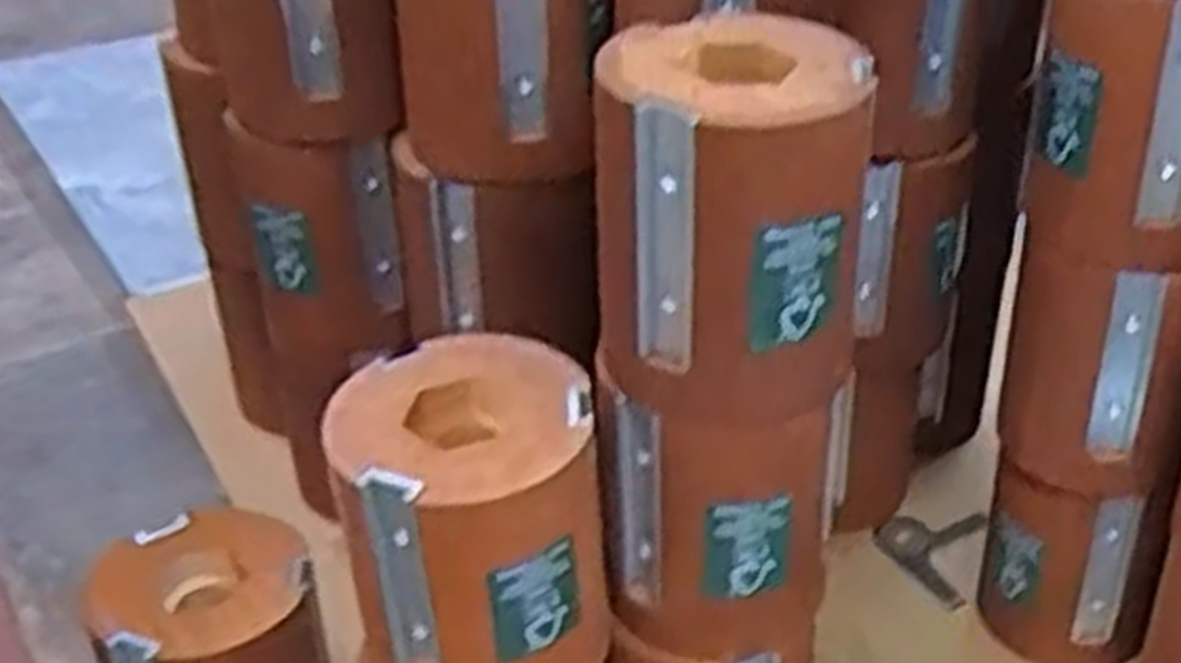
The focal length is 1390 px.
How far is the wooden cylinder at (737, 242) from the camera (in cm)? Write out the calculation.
Endpoints: (734, 13), (737, 422)
Real size ≈ 12.3 cm
Apparent size = √((737 − 734)² + (422 − 13)²) = 409 px
Distance from the camera = focal length × real size ÷ apparent size = 1390 × 12.3 ÷ 409 = 41.8 cm
